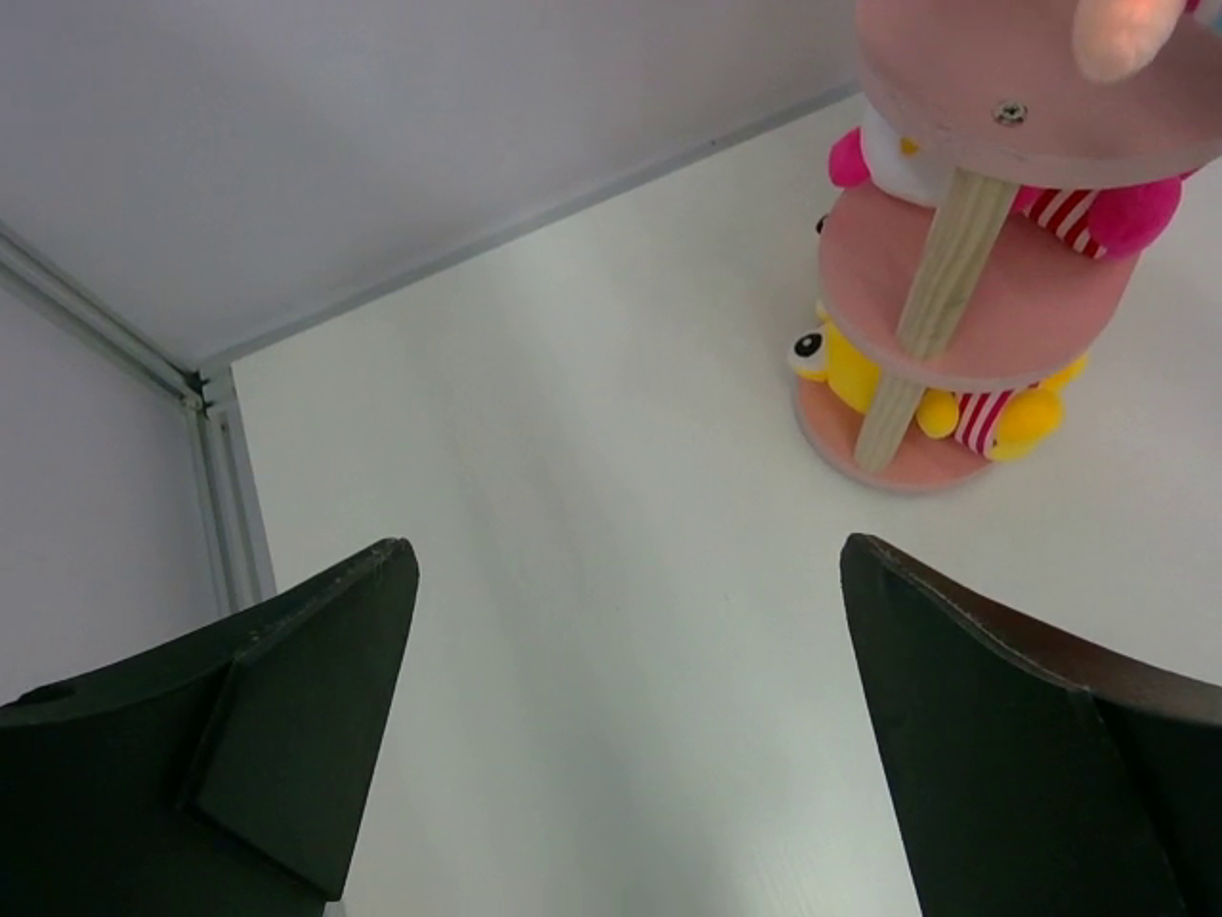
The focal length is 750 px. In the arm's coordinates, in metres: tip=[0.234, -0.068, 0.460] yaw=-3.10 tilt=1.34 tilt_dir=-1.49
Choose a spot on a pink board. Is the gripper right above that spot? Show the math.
Pink board: pixel (940, 65)
Where the gripper would land: (719, 755)
Gap right in the picture ≈ 0.119 m
Gap up in the picture ≈ 0.235 m
Picture right, in the arm's axes = (cos(yaw), sin(yaw)) = (cos(-3.10), sin(-3.10)) = (-0.999, -0.042)
Picture up, in the arm's axes = (-sin(yaw), cos(yaw)) = (0.042, -0.999)
Move = gap right × picture right + gap up × picture up = 0.119 × (-0.999, -0.042) + 0.235 × (0.042, -0.999) = (-0.109, -0.240) m
Goal = tip + move = (0.234, -0.068) + (-0.109, -0.240) = (0.125, -0.308) m
Length of the move = √((-0.109)² + (-0.240)²) = 0.264 m
Lined up (within 0.02 m)? 0.264 ≥ 0.02, so no
